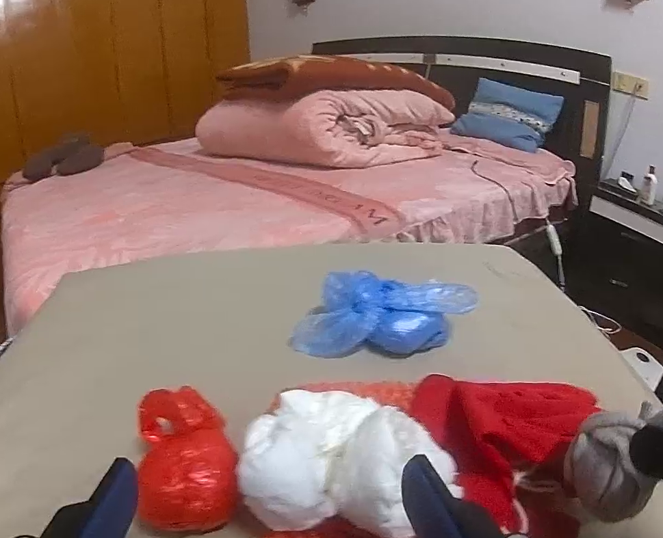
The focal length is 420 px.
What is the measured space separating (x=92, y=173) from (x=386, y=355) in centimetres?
141.7

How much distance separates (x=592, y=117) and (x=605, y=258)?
64.5cm

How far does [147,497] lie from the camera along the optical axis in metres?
0.148

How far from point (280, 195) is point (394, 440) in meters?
0.807

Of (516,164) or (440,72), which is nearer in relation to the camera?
(516,164)

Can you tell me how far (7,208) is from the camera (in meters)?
1.114

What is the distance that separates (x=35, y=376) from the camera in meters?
0.259

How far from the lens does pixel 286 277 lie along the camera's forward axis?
411 millimetres

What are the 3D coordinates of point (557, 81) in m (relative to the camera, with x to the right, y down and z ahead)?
(1.043, -0.893, 1.577)

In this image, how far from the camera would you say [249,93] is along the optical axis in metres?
1.201

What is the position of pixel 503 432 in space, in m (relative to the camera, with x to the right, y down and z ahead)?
(0.084, 0.072, 0.176)

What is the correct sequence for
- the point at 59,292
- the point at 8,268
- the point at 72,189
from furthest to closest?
the point at 72,189
the point at 8,268
the point at 59,292

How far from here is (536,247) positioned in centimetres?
134.4

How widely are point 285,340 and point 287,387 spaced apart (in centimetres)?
5.4

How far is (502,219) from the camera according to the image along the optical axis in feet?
3.855

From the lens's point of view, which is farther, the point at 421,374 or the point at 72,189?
the point at 72,189

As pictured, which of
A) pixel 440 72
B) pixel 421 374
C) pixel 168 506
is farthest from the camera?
pixel 440 72

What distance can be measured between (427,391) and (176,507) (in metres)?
0.150

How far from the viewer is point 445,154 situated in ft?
4.838

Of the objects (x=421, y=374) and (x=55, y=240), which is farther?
(x=55, y=240)

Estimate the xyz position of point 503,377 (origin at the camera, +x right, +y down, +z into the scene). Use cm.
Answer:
(12.9, 7.4, 28.5)

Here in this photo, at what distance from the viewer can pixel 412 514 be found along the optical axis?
9.4 cm
